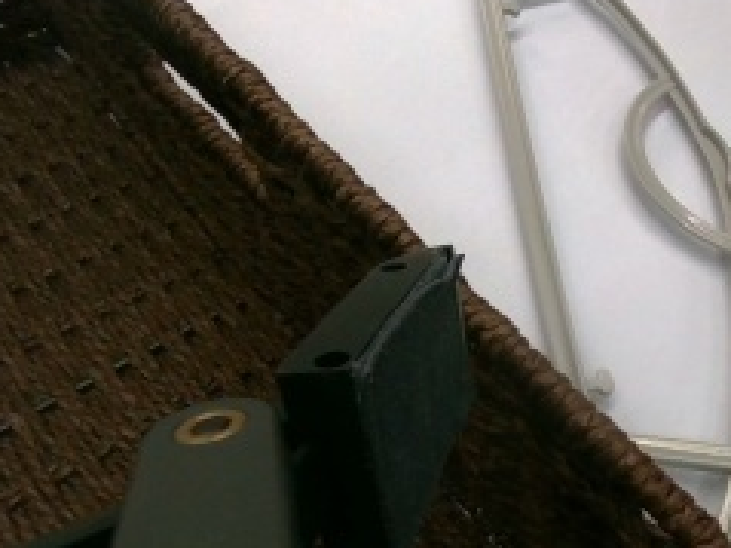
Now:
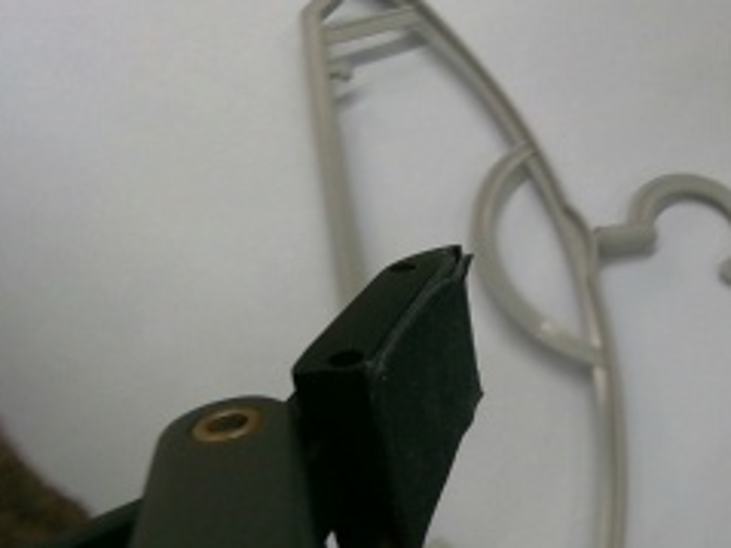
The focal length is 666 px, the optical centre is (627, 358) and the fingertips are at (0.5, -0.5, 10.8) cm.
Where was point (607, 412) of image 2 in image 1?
out of view
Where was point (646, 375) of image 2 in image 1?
out of view
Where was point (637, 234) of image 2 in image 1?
out of view
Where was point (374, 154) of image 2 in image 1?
[537, 79]
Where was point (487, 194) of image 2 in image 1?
[636, 115]
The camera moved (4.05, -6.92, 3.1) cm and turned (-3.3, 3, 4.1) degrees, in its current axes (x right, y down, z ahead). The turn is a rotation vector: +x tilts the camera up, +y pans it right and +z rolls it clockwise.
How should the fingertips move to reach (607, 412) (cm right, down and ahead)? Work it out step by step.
Match in image 1: out of view, so can't triangulate
Estimated depth ~ 25.7 cm
Right of the camera = (x - centre x) * depth / focal length = (607 - 627) * 25.7 / 666 = -0.8 cm
Down from the camera = (y - centre y) * depth / focal length = (412 - 358) * 25.7 / 666 = 2.1 cm
From the fingertips = (right, down, depth) - fingertips = (-0.8, 2.1, 25.7) - (0.5, -0.5, 10.8) = (-1.3, 2.6, 14.9) cm
Between the fingers? no
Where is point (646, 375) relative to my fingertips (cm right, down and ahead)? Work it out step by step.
Match in image 1: out of view, so can't triangulate
Estimated depth ~ 27.0 cm
Right of the camera = (x - centre x) * depth / focal length = (646 - 627) * 27.0 / 666 = 0.8 cm
Down from the camera = (y - centre y) * depth / focal length = (375 - 358) * 27.0 / 666 = 0.7 cm
From the fingertips = (right, down, depth) - fingertips = (0.8, 0.7, 27.0) - (0.5, -0.5, 10.8) = (0.3, 1.2, 16.2) cm
Between the fingers? no
